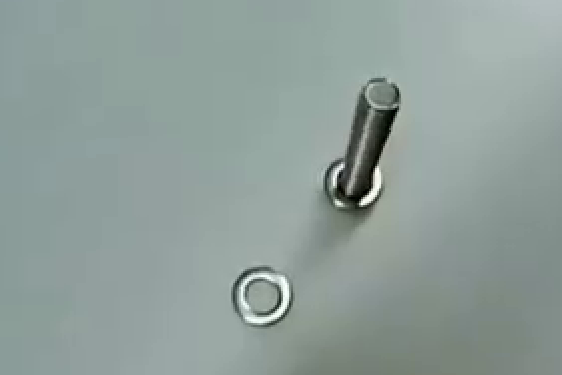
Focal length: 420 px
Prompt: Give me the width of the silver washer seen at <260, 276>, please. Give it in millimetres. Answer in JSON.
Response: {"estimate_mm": 19}

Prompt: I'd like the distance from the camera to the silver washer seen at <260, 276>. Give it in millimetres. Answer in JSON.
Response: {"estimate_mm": 138}

